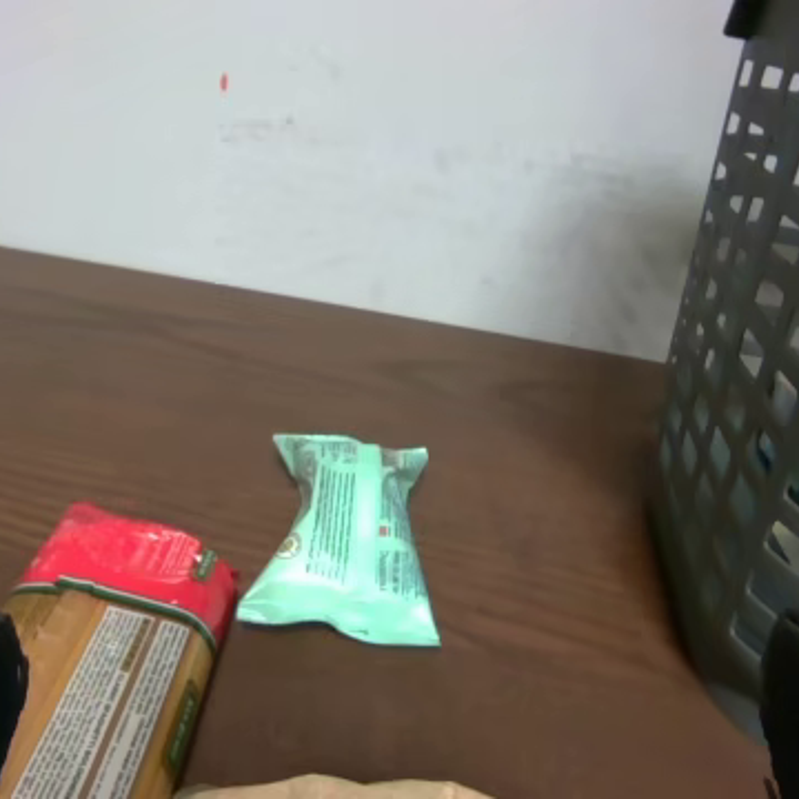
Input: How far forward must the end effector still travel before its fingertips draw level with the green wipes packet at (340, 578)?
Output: approximately 17.7 cm
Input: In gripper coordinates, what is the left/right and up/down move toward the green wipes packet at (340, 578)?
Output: 0.9 cm to the left, 13.5 cm down
